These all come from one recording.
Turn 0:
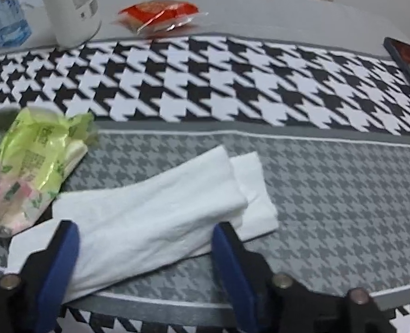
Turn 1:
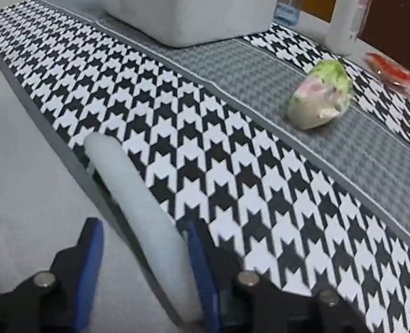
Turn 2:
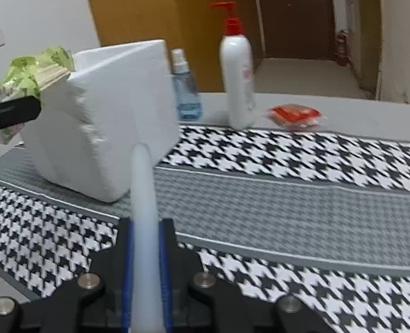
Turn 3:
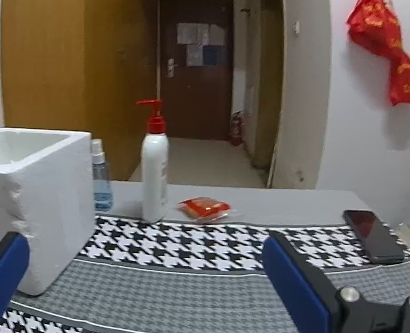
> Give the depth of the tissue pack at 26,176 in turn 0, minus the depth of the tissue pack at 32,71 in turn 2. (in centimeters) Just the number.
-5.8
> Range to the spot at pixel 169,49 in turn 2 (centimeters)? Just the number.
147.7
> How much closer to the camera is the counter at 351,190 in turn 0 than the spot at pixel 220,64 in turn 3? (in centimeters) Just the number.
357.4
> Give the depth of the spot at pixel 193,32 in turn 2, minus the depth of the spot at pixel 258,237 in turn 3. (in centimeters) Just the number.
108.4
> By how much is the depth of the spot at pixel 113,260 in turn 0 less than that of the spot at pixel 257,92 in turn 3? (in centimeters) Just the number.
281.6
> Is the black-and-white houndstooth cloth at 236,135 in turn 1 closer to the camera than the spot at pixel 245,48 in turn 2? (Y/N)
Y
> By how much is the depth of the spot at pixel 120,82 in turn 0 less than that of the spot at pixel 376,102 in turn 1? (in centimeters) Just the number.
5.7
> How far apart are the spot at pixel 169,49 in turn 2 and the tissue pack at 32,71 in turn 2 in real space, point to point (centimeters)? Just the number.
142.4
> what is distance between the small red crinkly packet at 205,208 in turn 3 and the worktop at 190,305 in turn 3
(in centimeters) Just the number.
20.0
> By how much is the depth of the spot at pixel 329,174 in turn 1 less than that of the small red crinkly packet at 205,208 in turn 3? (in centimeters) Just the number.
29.7
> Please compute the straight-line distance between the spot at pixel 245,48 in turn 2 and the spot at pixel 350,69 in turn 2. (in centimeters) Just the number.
335.7
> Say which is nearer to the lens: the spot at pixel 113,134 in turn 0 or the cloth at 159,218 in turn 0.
cloth at 159,218 in turn 0
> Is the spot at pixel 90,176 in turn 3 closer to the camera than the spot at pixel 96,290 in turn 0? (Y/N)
N
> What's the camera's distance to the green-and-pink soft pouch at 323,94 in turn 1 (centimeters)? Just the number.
19.1
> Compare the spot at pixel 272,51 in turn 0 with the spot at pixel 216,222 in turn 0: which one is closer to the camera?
spot at pixel 216,222 in turn 0
